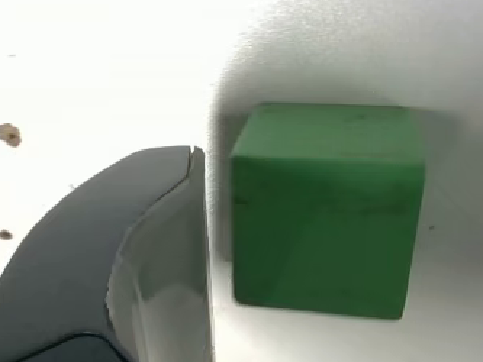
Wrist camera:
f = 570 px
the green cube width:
3.9 cm.
